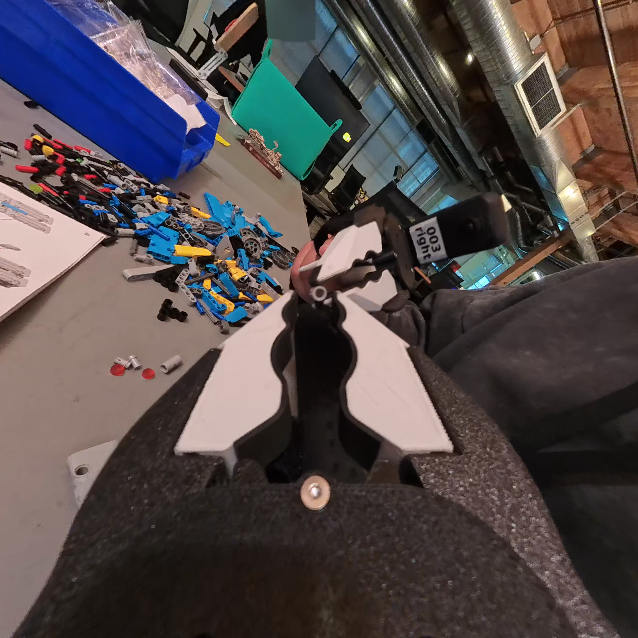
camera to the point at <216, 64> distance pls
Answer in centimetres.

129.4 cm.

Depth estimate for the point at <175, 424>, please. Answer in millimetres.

68 mm, roughly.

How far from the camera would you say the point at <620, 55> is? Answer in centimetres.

Approximately 272.1 cm.

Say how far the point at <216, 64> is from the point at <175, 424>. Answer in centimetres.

Around 181.5 cm.

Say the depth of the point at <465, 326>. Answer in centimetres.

The depth is 36.5 cm.

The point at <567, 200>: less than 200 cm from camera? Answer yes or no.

No.

